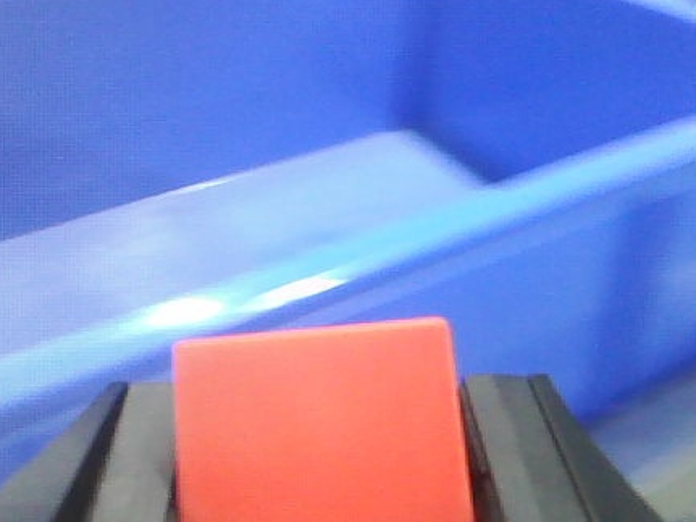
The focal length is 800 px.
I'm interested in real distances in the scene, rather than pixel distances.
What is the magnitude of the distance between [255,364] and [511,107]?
19.80 inches

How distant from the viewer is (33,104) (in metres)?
0.499

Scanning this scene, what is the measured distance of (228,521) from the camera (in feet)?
0.311

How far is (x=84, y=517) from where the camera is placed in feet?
0.283

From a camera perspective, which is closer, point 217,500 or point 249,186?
point 217,500

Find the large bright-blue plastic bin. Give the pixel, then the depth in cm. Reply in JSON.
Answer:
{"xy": [364, 259], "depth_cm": 26.3}

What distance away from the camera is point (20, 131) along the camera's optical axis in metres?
0.504

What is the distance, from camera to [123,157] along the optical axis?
0.549 metres

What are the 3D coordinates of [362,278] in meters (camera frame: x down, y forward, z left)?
(0.006, 0.260, -0.005)

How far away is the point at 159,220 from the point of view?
22.58 inches

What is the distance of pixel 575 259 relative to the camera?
31.6cm

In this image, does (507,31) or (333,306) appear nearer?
(333,306)

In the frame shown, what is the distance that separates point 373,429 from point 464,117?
0.544 m

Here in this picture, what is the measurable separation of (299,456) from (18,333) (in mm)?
429

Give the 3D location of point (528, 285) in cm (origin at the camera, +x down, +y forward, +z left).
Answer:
(0.9, 30.9, -6.9)

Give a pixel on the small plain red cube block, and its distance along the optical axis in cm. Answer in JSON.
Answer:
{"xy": [317, 485], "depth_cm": 9.6}

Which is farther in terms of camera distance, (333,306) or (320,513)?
(333,306)

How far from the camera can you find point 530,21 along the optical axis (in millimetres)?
527

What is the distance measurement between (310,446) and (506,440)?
2.4cm
